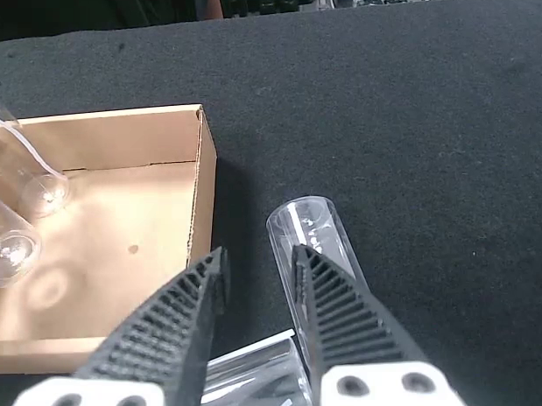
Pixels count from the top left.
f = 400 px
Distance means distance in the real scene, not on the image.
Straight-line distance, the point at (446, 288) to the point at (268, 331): 0.102 meters.
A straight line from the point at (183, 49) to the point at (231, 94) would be 0.080 meters long.
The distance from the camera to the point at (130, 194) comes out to 0.281 meters.
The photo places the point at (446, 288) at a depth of 0.224 meters.
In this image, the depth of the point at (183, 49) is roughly 0.362 meters.
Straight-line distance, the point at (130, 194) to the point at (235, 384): 0.149 meters.
